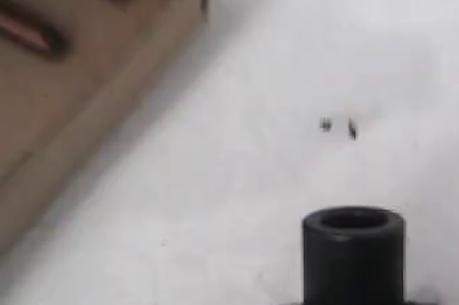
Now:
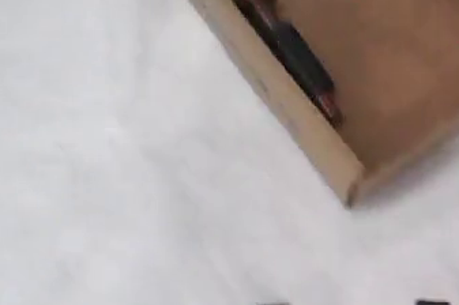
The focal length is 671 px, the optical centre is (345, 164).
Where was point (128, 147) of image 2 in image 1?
out of view
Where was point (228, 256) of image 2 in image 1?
out of view
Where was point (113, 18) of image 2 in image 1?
out of view
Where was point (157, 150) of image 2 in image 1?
out of view
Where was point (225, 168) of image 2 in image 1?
out of view
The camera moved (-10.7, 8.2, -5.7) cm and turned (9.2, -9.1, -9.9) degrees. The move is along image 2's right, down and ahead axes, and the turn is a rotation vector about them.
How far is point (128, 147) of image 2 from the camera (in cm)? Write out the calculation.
In image 1: out of view, so can't triangulate
Estimated depth ~ 26.3 cm
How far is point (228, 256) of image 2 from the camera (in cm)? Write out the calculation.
In image 1: out of view, so can't triangulate
Estimated depth ~ 25.5 cm
